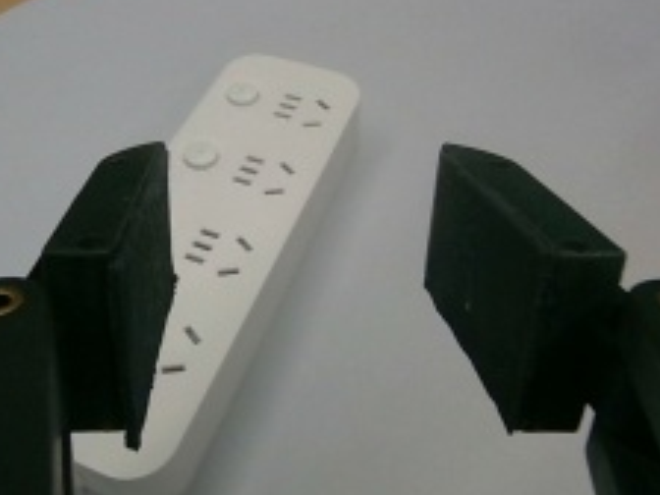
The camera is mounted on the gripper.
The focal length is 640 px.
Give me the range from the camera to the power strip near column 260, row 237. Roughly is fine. 24 centimeters
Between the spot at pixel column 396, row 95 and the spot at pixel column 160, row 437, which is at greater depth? the spot at pixel column 396, row 95
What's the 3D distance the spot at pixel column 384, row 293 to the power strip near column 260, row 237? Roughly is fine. 6 centimeters
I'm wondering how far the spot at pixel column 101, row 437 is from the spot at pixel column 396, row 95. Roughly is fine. 23 centimeters
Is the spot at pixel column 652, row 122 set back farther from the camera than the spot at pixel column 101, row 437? yes
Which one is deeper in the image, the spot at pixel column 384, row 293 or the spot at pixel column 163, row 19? the spot at pixel column 163, row 19
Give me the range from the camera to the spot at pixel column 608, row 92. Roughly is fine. 35 centimeters
